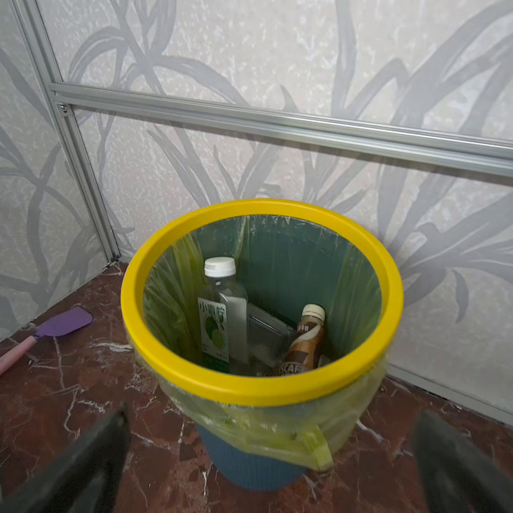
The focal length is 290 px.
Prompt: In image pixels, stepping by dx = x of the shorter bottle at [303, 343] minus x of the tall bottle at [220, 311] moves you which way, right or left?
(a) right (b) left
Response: (a)

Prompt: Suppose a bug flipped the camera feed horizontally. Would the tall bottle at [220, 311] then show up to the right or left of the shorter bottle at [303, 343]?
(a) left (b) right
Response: (b)

